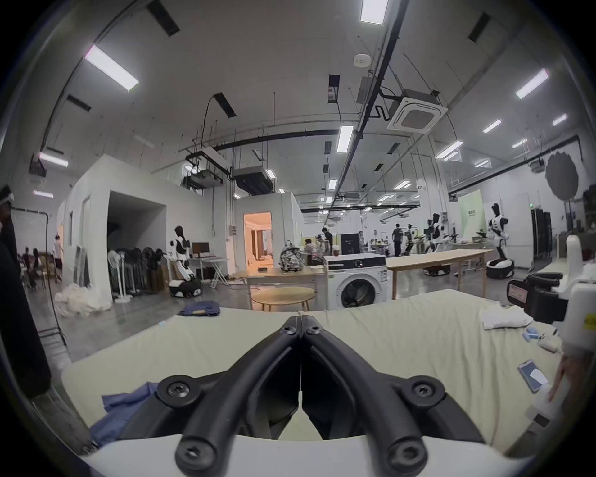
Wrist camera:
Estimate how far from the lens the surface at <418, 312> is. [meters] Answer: 0.922 m
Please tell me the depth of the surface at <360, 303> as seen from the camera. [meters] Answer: 1.586 m
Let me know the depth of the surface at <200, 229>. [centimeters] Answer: 573.4 cm
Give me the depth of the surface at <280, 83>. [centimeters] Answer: 352.6 cm
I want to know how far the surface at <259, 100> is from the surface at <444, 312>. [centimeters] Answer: 601.5 cm
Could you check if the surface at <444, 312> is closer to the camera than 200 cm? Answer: yes
